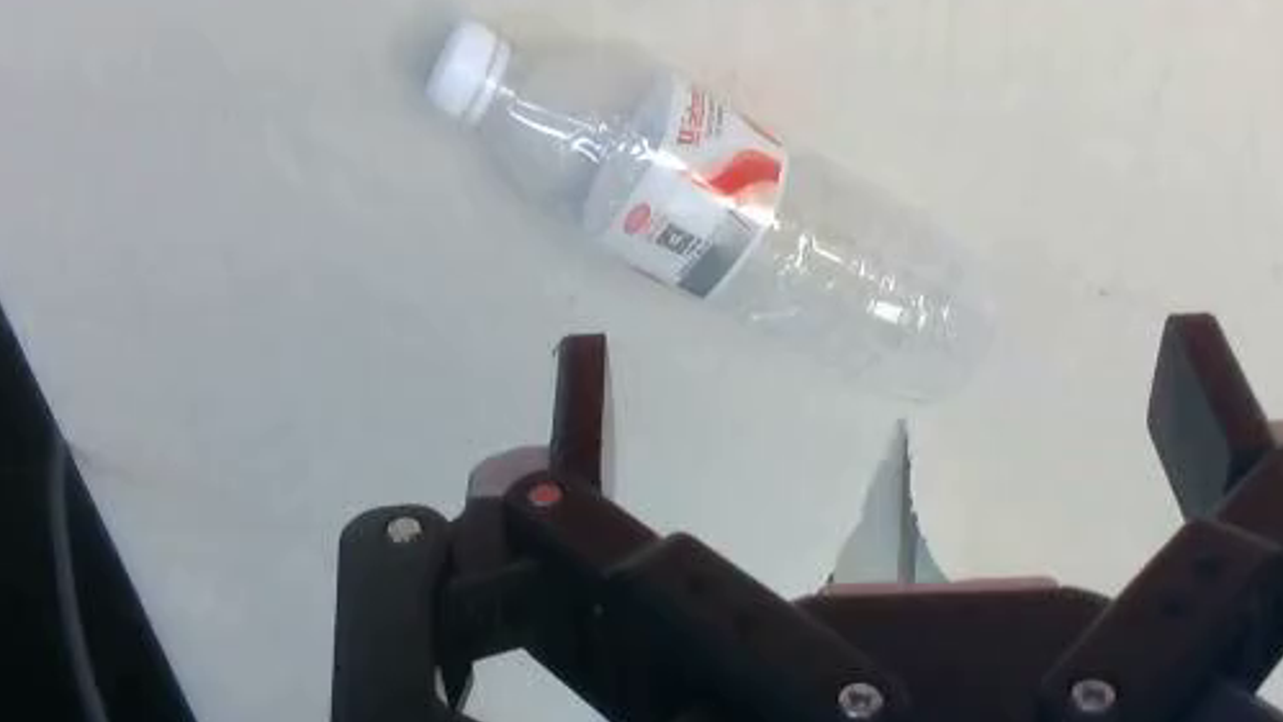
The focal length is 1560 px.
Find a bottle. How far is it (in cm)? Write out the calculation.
Position in the image: (620, 145)
Endpoints: (445, 43), (972, 359)
Apparent size = sqrt((972 - 445)^2 + (359 - 43)^2) = 614 px
Real size ≈ 22.6 cm
Depth = focal length * real size / apparent size = 1560 * 22.6 / 614 = 57.4 cm
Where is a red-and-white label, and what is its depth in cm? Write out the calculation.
Position in the image: (700, 209)
Endpoints: (662, 278), (740, 113)
Apparent size = sqrt((740 - 662)^2 + (278 - 113)^2) = 183 px
Real size ≈ 6.4 cm
Depth = focal length * real size / apparent size = 1560 * 6.4 / 183 = 54.6 cm
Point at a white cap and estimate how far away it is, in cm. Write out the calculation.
Position in the image: (466, 78)
Endpoints: (447, 113), (490, 28)
Apparent size = sqrt((490 - 447)^2 + (113 - 28)^2) = 95 px
Real size ≈ 3.6 cm
Depth = focal length * real size / apparent size = 1560 * 3.6 / 95 = 59.1 cm
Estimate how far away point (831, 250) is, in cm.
56.3
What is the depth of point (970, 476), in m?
0.72
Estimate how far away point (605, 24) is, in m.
0.56
